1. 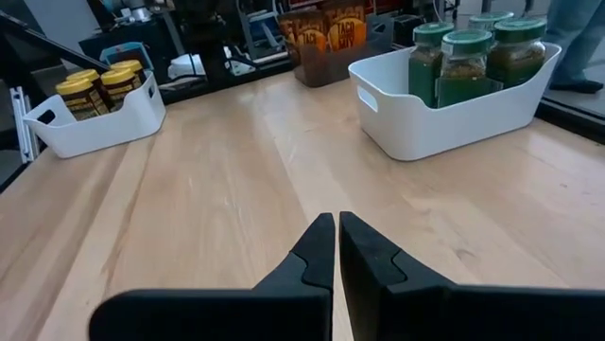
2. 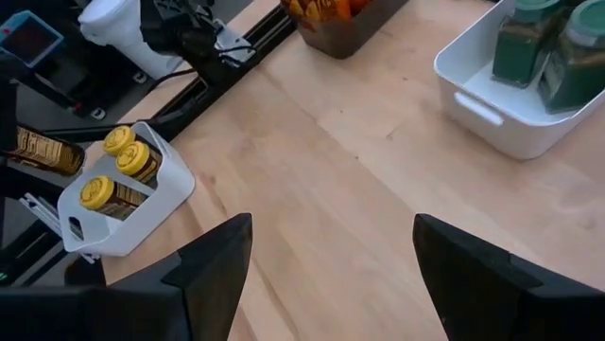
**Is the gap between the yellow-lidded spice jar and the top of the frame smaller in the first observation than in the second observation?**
yes

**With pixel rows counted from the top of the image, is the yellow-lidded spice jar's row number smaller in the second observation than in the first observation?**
no

